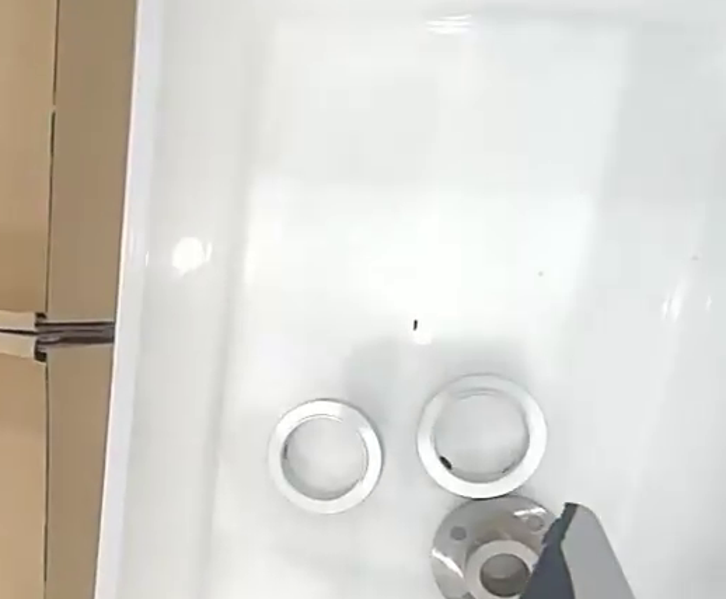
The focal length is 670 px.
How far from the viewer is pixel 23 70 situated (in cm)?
31.9

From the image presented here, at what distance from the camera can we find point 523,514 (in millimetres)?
282

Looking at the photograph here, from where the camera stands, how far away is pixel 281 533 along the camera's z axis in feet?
0.97

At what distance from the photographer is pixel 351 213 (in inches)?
11.81

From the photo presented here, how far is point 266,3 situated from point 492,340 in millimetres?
165

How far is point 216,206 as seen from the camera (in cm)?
30.4

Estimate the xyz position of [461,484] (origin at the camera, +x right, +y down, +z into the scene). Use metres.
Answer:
(0.042, 0.076, 0.283)

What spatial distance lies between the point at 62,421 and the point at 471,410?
0.17 m

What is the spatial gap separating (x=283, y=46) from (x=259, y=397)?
0.14m

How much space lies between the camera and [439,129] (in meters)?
0.30

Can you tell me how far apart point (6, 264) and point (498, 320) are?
23.0 centimetres

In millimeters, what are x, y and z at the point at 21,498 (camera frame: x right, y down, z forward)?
(-173, 97, 309)

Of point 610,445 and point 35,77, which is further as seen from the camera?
point 35,77

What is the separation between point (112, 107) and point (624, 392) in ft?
0.78

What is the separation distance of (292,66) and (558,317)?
0.15m

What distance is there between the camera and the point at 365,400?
11.66 inches

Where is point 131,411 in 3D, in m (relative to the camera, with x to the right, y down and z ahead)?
(-0.074, 0.034, 0.210)

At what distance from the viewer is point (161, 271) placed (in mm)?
232

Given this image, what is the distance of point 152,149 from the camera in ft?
0.70
